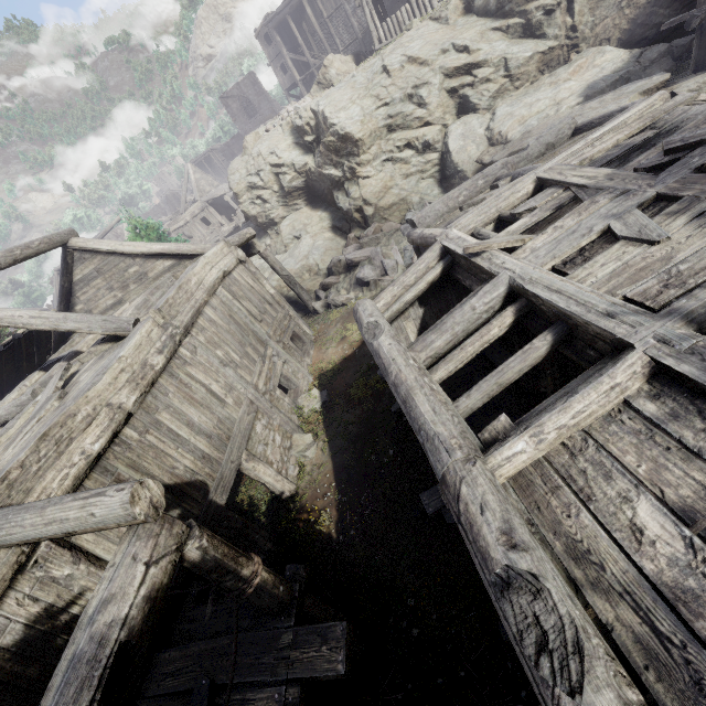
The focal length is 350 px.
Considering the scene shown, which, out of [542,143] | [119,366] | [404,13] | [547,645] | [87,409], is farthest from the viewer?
[404,13]

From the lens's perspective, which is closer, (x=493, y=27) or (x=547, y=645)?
(x=547, y=645)

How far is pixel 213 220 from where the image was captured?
111 ft

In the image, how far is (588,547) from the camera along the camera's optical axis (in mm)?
2678

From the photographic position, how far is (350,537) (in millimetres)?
7445

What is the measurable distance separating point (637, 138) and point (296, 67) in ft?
143

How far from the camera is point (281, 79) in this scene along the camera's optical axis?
3931cm

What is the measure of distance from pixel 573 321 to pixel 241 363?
784cm

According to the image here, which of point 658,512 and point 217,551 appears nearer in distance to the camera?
point 658,512

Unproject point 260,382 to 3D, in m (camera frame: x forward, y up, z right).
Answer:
(9.86, -0.82, -2.57)

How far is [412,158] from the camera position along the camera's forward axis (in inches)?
608

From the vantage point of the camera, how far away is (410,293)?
22.8ft

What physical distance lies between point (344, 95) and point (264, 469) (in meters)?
15.9

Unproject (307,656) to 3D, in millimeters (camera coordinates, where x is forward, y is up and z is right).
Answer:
(4133, -3558, -536)

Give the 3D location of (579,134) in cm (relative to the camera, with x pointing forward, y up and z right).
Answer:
(826, 512, 530)

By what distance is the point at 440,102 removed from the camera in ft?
48.0

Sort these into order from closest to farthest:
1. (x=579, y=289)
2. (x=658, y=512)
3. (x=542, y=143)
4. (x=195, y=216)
1. (x=658, y=512)
2. (x=579, y=289)
3. (x=542, y=143)
4. (x=195, y=216)

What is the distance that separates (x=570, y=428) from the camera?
10.7ft

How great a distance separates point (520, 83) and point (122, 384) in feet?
59.0

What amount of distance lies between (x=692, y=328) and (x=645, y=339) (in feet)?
1.22

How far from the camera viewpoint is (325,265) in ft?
54.5

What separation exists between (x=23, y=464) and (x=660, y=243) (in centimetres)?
840
